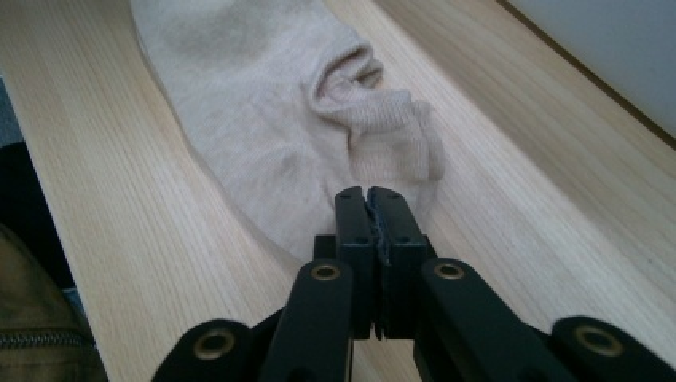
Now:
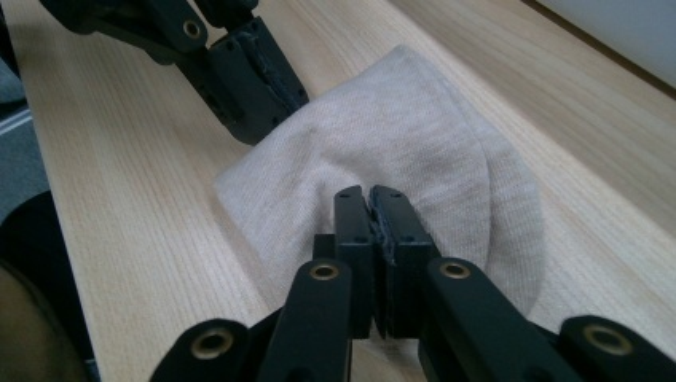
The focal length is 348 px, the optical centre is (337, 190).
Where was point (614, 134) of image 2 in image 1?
[530, 103]
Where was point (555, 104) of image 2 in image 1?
[484, 75]
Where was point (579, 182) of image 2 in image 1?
[495, 145]
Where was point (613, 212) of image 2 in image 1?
[519, 170]
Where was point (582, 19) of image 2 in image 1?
out of view
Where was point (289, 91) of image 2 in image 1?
moved
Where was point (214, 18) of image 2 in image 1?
moved
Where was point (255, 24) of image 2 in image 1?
moved
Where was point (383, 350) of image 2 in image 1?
hidden
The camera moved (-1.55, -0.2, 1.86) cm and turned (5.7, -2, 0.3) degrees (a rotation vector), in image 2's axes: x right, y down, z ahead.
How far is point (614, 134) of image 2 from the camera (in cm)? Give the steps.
Same point in image 1: (530, 103)
Lens distortion: small
Without the rotation = (530, 103) rotated by (-5.7, 2, -0.3) degrees = (542, 137)
Parallax in x = 542 - 614 = -72 px
Pixels from centre = 542 - 337 = 205 px
Depth = (focal length * move right - pixels from centre * move ahead) / parallax = (348 * (-1.55) - 205 * 1.86) / (-72) = (-539.4 - 381.3) / (-72) = -920.7 / (-72) = 12.8 cm
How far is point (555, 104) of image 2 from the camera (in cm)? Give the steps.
Same point in image 1: (484, 75)
Lens distortion: small
Without the rotation = (484, 75) rotated by (-5.7, 2, -0.3) degrees = (494, 110)
Parallax in x = 494 - 555 = -61 px
Pixels from centre = 494 - 337 = 157 px
Depth = (focal length * move right - pixels from centre * move ahead) / parallax = (348 * (-1.55) - 157 * 1.86) / (-61) = (-539.4 - 292.02) / (-61) = -831.42 / (-61) = 13.6 cm
